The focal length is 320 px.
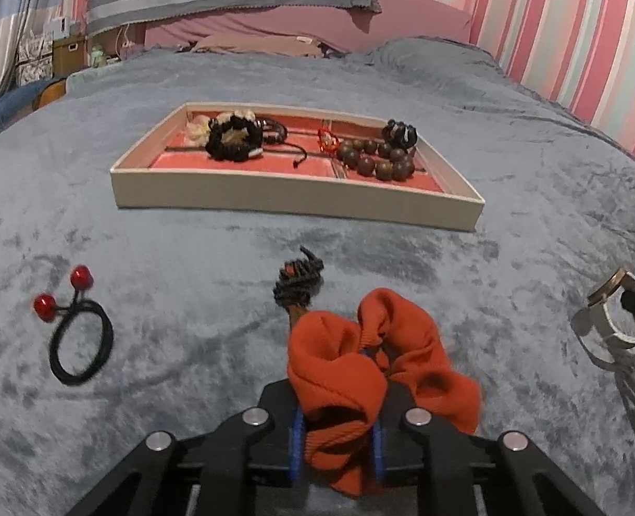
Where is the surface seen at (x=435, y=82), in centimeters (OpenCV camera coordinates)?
(40.8, -63.1, 96.5)

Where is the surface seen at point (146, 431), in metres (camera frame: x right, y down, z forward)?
(-0.078, 0.076, 0.113)

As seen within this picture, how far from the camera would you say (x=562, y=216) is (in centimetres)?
34.6

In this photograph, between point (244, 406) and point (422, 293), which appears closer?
point (244, 406)

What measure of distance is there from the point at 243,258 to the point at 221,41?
1659 millimetres

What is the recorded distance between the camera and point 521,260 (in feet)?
0.86

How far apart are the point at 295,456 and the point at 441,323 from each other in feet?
0.51

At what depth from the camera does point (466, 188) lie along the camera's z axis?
0.30m

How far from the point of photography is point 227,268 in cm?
19.9

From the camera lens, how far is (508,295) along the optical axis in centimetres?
22.5

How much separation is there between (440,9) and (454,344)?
2.20m

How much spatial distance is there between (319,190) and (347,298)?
0.09 metres

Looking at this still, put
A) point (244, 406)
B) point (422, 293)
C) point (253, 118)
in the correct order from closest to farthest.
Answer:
1. point (244, 406)
2. point (422, 293)
3. point (253, 118)

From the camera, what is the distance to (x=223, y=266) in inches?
7.86

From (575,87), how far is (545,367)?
148.2 cm

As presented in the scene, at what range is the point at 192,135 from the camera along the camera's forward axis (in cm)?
34.3

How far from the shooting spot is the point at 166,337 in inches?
6.05

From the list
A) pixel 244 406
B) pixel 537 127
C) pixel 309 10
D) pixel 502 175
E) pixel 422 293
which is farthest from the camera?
pixel 309 10

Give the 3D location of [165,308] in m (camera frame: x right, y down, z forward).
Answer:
(-0.087, 0.028, 0.168)

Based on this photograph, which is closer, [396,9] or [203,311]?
[203,311]

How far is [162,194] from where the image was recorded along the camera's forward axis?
0.23 metres

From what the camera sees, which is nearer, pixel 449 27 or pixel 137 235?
pixel 137 235

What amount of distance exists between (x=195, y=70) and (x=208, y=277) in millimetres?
926
